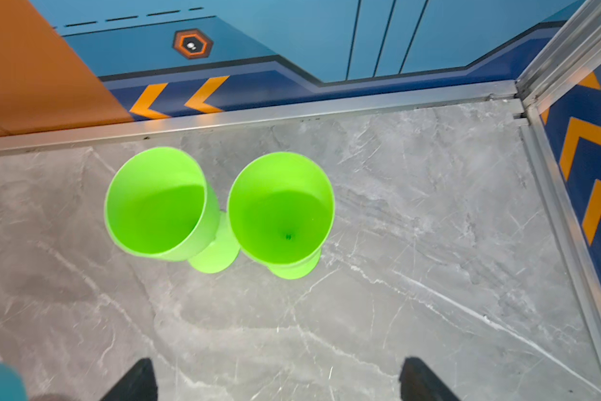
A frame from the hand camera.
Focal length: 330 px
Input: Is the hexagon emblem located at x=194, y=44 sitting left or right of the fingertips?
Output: left
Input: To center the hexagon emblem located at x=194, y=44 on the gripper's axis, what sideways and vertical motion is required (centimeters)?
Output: 9.2 left and 5.8 up
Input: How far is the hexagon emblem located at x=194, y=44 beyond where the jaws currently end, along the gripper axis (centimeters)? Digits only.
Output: 34.6
